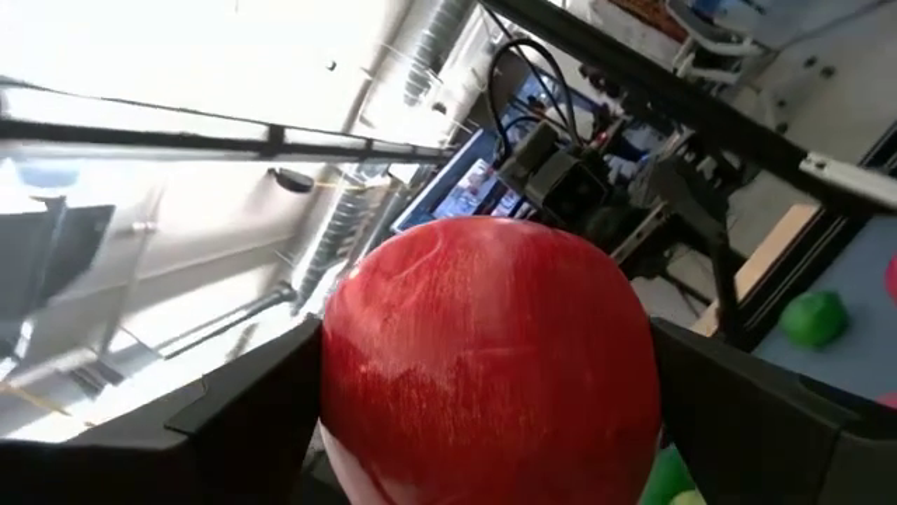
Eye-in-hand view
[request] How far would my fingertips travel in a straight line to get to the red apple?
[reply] 31 millimetres
